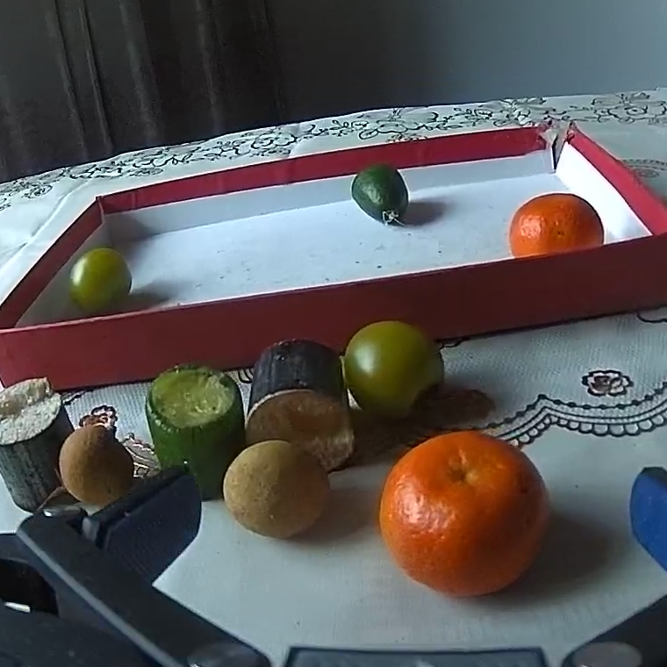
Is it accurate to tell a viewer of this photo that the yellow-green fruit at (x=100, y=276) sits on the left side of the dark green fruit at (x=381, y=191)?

Yes.

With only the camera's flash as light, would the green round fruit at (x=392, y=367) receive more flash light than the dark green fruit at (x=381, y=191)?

Yes.

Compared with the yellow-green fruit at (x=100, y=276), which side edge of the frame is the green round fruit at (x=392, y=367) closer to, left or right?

Right.

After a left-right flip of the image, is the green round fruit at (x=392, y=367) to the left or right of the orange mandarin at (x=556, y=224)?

Right.

